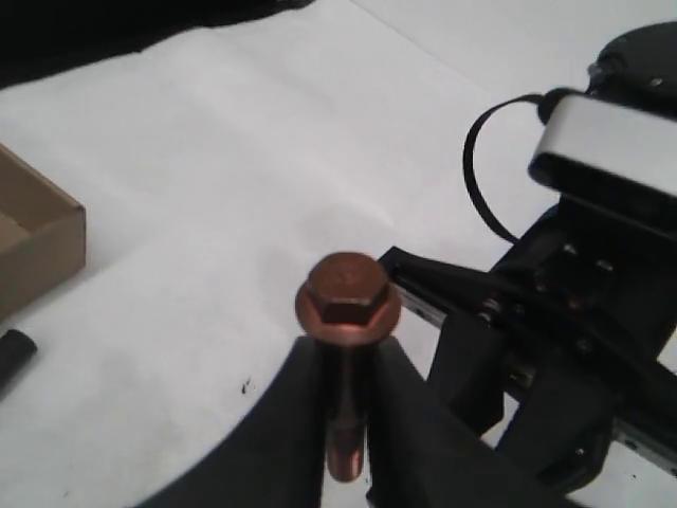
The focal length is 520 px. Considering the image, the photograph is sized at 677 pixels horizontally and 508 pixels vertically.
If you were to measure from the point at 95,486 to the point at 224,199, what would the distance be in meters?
0.21

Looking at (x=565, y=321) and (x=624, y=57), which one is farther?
(x=624, y=57)

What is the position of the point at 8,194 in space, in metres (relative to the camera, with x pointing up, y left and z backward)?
(0.022, 0.191, -0.304)

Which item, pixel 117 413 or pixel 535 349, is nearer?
pixel 535 349

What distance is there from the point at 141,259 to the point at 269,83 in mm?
263

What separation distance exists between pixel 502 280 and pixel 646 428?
62 mm

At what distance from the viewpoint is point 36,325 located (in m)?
0.28

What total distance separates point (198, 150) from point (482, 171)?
0.30 meters

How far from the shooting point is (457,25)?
69.9 centimetres

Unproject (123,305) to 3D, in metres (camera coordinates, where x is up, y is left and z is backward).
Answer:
(-0.043, 0.125, -0.305)

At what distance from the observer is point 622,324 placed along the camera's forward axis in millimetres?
175

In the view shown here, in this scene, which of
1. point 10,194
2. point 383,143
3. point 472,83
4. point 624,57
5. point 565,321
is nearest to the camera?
point 565,321

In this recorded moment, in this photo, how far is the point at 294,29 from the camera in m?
0.63

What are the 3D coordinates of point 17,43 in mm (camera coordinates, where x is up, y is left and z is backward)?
(160, 275, -449)

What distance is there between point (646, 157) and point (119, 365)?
0.852 feet

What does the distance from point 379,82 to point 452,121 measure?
0.318 ft

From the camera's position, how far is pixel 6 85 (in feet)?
1.29

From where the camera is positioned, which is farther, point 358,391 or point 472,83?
point 472,83

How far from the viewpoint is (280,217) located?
0.40m

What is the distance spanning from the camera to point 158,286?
1.055 ft

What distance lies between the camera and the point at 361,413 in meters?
0.11

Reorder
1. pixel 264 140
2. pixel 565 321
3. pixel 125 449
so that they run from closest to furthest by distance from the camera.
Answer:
pixel 565 321
pixel 125 449
pixel 264 140

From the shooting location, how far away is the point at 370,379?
9.9 centimetres
